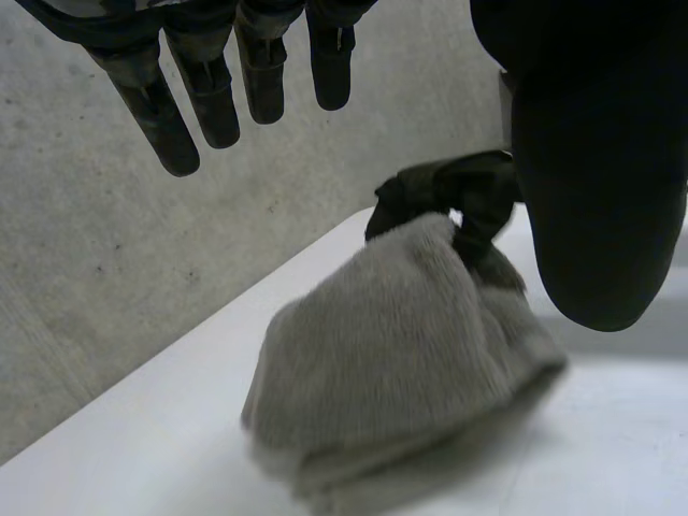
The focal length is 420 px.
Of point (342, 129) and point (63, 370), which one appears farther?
point (342, 129)

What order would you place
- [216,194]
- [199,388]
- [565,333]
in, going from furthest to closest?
[216,194] > [199,388] > [565,333]

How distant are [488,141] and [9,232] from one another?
4.611ft

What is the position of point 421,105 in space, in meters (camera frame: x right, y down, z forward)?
(0.216, -0.437, 1.181)

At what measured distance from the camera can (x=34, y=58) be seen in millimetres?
530

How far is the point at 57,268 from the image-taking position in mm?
546

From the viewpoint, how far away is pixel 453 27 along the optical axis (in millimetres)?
1303

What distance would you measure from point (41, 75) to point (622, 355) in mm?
707

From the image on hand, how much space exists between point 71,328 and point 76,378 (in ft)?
0.226

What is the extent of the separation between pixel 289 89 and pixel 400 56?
1.378ft

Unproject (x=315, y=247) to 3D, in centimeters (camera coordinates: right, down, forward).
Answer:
(-5.9, -2.7, 83.9)

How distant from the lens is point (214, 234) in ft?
2.334

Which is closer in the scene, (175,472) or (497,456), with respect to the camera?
(497,456)

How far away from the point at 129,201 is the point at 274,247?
271 millimetres

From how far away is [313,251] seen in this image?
82.2cm

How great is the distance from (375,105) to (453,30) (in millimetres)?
509

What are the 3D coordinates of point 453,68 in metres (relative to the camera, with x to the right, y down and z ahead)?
(0.336, -0.602, 1.306)

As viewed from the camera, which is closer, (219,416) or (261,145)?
(219,416)

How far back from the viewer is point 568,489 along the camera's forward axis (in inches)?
9.50

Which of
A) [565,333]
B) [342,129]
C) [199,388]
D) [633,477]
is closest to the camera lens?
[633,477]

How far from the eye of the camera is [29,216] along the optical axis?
52.4cm

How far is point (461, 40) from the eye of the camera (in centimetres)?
134.5

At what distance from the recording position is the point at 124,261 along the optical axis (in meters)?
0.606
